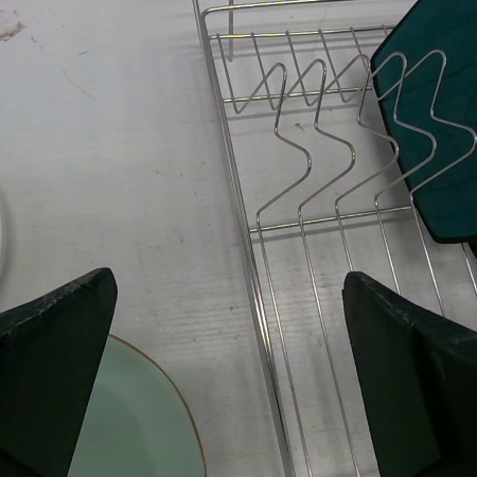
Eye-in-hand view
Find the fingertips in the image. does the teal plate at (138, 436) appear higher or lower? lower
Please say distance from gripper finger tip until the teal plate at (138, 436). 17.3 cm
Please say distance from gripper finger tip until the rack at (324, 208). 20.1 cm
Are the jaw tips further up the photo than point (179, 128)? no
